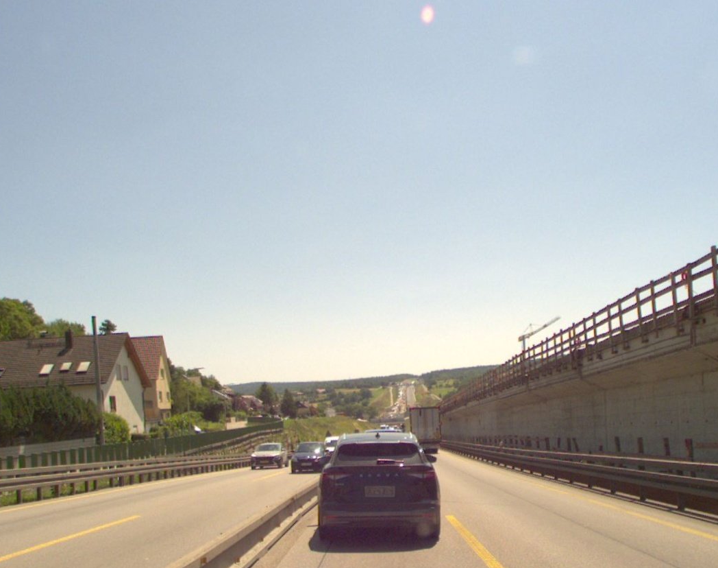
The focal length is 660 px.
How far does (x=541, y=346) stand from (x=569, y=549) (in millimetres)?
26562

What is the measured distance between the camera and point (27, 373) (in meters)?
54.8

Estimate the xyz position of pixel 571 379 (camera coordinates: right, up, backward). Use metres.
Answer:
(9.44, -4.18, -29.14)

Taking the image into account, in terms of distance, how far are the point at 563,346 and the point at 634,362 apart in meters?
7.70

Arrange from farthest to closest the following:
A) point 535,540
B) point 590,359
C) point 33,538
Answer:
point 590,359, point 33,538, point 535,540

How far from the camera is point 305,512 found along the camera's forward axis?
12.9 meters

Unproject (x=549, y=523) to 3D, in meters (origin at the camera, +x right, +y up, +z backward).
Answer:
(3.25, -3.97, -10.69)

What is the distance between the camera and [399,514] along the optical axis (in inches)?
333

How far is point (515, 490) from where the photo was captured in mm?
17421

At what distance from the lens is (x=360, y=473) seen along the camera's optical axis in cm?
867

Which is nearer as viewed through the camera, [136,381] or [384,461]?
[384,461]

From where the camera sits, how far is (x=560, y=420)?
34.5 metres

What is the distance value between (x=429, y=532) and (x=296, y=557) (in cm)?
205

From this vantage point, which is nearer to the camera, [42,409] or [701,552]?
[701,552]

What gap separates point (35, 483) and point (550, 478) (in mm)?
16378

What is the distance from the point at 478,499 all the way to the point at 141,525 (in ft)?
25.6

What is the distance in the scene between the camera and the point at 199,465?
32865 millimetres

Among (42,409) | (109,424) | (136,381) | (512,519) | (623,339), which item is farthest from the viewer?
(136,381)

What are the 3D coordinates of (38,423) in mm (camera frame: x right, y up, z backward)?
(-17589, -7536, -35823)

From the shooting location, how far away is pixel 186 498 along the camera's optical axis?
1775 cm

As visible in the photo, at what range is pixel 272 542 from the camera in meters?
8.90

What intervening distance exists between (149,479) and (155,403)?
168 ft

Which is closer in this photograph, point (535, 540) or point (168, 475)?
point (535, 540)
